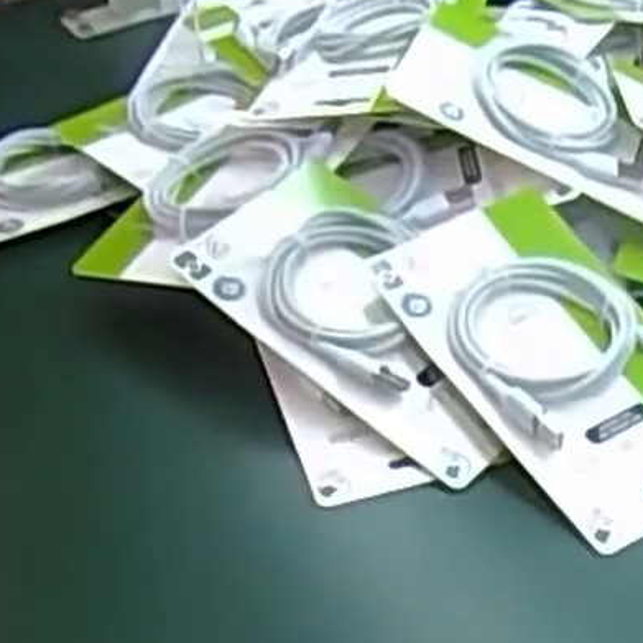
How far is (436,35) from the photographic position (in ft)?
2.27

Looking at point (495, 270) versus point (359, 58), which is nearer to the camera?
point (495, 270)

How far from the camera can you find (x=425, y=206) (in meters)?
0.65

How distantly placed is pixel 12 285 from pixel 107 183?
0.08m

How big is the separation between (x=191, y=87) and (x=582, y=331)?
323 millimetres

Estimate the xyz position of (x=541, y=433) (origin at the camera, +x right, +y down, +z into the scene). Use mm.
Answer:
(92, 47, 546)

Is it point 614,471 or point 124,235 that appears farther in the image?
point 124,235

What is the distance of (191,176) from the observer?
0.71 m

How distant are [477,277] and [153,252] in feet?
0.52

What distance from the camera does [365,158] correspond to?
2.310ft

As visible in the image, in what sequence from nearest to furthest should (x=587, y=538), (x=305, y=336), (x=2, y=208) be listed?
1. (x=587, y=538)
2. (x=305, y=336)
3. (x=2, y=208)

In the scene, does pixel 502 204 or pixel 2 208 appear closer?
pixel 502 204

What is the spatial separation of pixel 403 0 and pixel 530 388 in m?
0.30

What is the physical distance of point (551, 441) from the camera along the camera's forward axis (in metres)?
0.54

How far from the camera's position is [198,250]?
2.104ft

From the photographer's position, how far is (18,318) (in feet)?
2.40

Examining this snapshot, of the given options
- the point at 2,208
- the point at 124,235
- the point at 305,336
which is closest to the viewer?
the point at 305,336

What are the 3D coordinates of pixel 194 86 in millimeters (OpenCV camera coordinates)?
(-74, -139, 804)

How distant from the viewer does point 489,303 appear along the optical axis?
0.60 m

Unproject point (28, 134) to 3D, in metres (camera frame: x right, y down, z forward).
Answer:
(-0.169, -0.109, 0.799)

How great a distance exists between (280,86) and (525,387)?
0.24m

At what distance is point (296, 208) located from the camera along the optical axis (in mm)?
652

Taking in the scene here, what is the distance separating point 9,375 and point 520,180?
287mm
